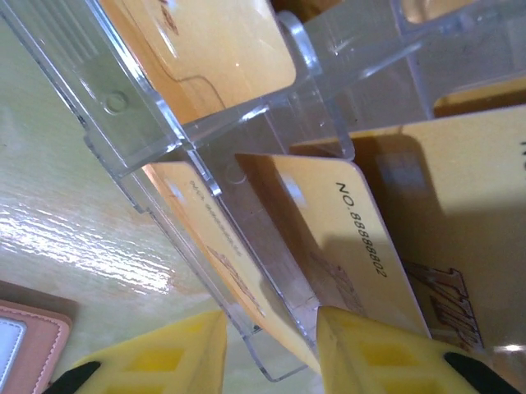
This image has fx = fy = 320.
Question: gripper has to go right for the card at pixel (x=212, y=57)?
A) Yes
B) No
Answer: B

